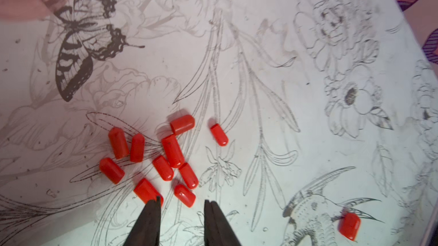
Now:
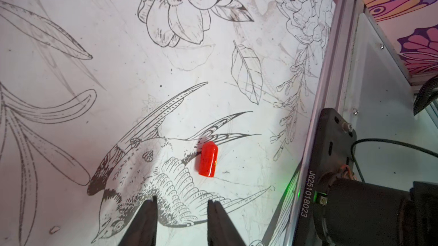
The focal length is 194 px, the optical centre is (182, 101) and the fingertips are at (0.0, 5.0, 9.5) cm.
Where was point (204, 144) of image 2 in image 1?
[347, 213]
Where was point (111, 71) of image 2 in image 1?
[306, 142]
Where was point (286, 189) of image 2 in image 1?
out of view
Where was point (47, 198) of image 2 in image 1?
[266, 208]
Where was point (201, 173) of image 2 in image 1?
[341, 233]
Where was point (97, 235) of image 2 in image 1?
[281, 245]
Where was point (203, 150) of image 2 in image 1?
[346, 217]
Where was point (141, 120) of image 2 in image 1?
[314, 180]
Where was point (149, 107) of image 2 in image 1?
[320, 173]
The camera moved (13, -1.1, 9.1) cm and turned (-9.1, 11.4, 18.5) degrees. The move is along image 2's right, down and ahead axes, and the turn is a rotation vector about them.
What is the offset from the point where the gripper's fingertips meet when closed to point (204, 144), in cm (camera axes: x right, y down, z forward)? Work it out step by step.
In image 1: (347, 213)
Lens distortion: small
With the camera's turn undone = (347, 213) rotated by (9.1, -11.4, -18.5) degrees = (300, 123)
Shift in x = 300 - 204 = 96 px
Pixels from centre = 300 - 182 = 118 px
Depth = (focal length * move right - pixels from centre * move ahead) / shift = (194 * 13 - 118 * 9.1) / 96 = (2522 - 1073.8) / 96 = 1448.2 / 96 = 15.1 cm
Right of the camera ≈ 1.7 cm
Down from the camera ≈ 3.1 cm
Offset = (right, down, depth) - fingertips = (1.7, 3.1, 15.1) - (0.0, 5.0, 9.5) = (1.7, -1.9, 5.6) cm
Between the fingers? no
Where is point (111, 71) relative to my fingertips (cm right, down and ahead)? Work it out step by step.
In image 1: (306, 142)
Lens distortion: small
With the camera's turn undone = (306, 142) rotated by (9.1, -11.4, -18.5) degrees = (258, 77)
Shift in x = 258 - 111 = 147 px
Pixels from centre = 258 - 182 = 76 px
Depth = (focal length * move right - pixels from centre * move ahead) / shift = (194 * 13 - 76 * 9.1) / 147 = (2522 - 691.6) / 147 = 1830.4 / 147 = 12.5 cm
Right of the camera = (x - centre x) * depth / focal length = (111 - 182) * 12.5 / 194 = -4.6 cm
Down from the camera = (y - centre y) * depth / focal length = (71 - 101) * 12.5 / 194 = -1.9 cm
Offset = (right, down, depth) - fingertips = (-4.6, -1.9, 12.5) - (0.0, 5.0, 9.5) = (-4.6, -6.9, 3.0) cm
Between the fingers? no
